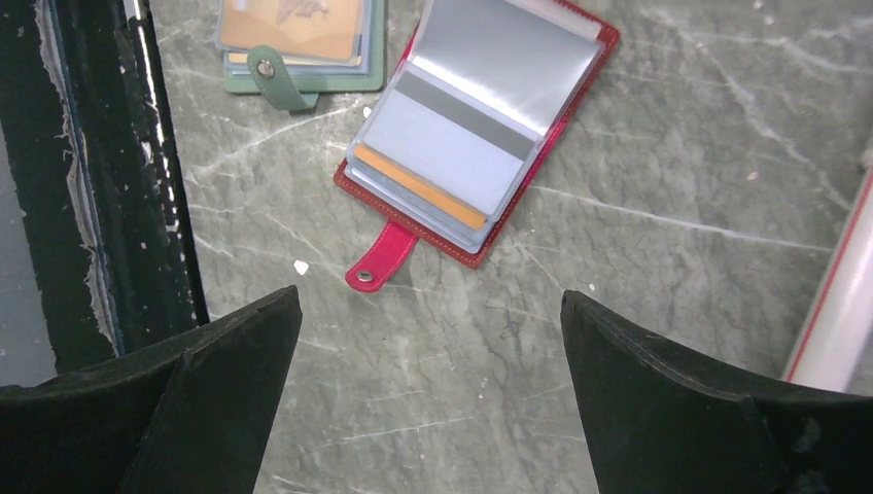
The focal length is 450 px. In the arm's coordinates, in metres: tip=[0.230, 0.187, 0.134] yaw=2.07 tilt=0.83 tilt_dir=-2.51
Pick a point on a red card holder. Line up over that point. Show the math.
Red card holder: at (383, 259)
Where the gripper would land: (464, 265)
Error right in the picture ≈ -0.049 m
Error up in the picture ≈ 0.003 m
Picture right, in the arm's axes = (cos(yaw), sin(yaw)) = (cos(2.07), sin(2.07)) = (-0.479, 0.878)
Picture up, in the arm's axes = (-sin(yaw), cos(yaw)) = (-0.878, -0.479)
Move = error right × picture right + error up × picture up = -0.049 × (-0.479, 0.878) + 0.003 × (-0.878, -0.479) = (0.021, -0.044) m
New position = tip + move = (0.230, 0.187) + (0.021, -0.044) = (0.251, 0.143) m
Distance to move = √(0.021² + (-0.044)²) = 0.049 m
Lined up already (within 0.02 m)? 0.049 ≥ 0.02, so no
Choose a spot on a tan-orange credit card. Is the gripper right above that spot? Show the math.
Tan-orange credit card: at (364, 153)
Where the gripper would land: (464, 265)
Error right in the picture ≈ -0.056 m
Error up in the picture ≈ 0.065 m
Picture right, in the arm's axes = (cos(yaw), sin(yaw)) = (cos(2.07), sin(2.07)) = (-0.479, 0.878)
Picture up, in the arm's axes = (-sin(yaw), cos(yaw)) = (-0.878, -0.479)
Move = error right × picture right + error up × picture up = -0.056 × (-0.479, 0.878) + 0.065 × (-0.878, -0.479) = (-0.030, -0.080) m
New position = tip + move = (0.230, 0.187) + (-0.030, -0.080) = (0.200, 0.107) m
Distance to move = √((-0.030)² + (-0.080)²) = 0.085 m
Lined up (within 0.02 m)? 0.085 ≥ 0.02, so no
